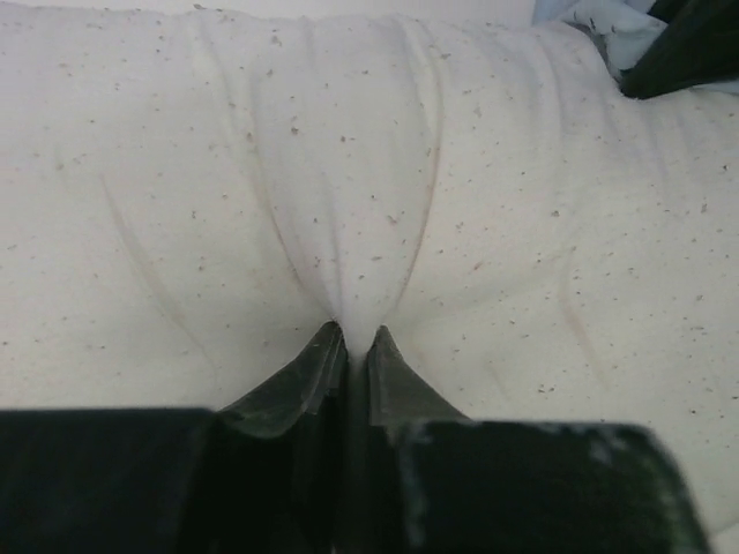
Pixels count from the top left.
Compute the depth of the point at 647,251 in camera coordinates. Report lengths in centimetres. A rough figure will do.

approx. 19 centimetres

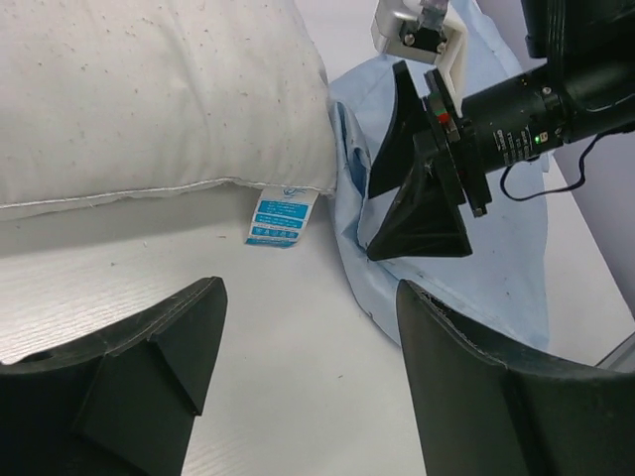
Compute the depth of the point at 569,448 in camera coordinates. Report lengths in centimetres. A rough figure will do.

approx. 5 centimetres

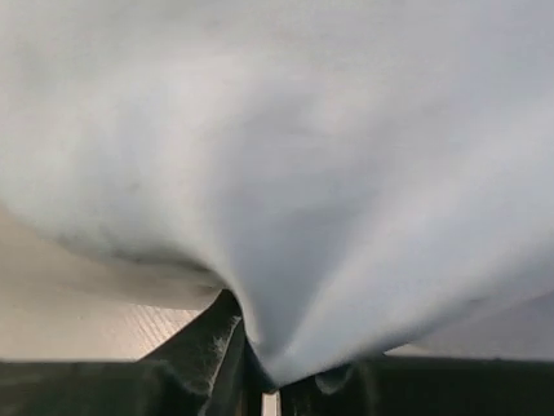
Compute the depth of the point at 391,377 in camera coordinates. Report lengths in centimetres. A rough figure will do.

approx. 3 centimetres

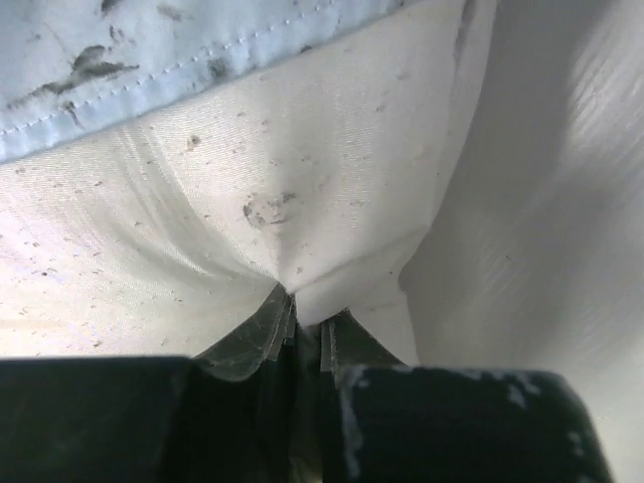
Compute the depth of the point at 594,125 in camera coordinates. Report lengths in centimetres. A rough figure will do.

approx. 15 centimetres

